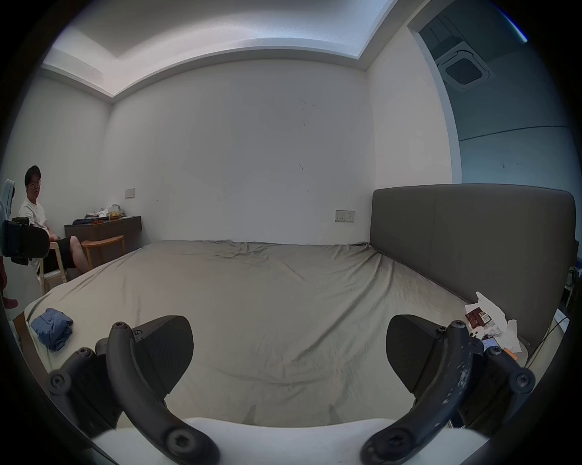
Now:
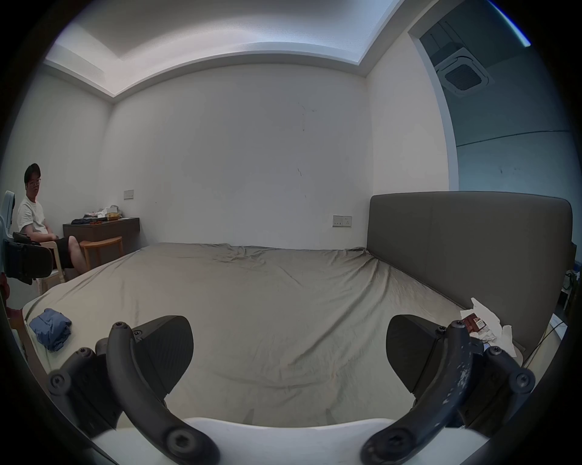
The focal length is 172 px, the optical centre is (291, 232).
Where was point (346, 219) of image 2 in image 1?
[348, 214]
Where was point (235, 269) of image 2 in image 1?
[237, 265]
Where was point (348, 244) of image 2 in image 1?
[351, 239]
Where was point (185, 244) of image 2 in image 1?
[188, 241]
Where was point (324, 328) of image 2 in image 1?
[328, 323]
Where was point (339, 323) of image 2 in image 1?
[343, 318]
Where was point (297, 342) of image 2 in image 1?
[301, 338]
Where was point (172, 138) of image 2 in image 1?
[172, 135]
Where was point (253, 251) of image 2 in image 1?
[255, 247]
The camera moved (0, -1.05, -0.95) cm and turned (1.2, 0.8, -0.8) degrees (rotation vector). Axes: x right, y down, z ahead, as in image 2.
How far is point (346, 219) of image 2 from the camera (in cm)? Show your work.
Match in image 1: (348, 214)
Lens distortion: small
Without the rotation = (348, 214) rotated by (-1.2, -0.8, 0.8) degrees = (345, 218)
Parallax in x = 345 - 346 = -1 px, too small to triangulate
Depth ~ 145.9 cm
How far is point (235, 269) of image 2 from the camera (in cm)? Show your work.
Match in image 1: (237, 265)
Lens distortion: small
Without the rotation = (237, 265) rotated by (-1.2, -0.8, 0.8) degrees = (234, 268)
Parallax in x = 234 - 235 = -1 px, too small to triangulate
Depth ~ 93.2 cm
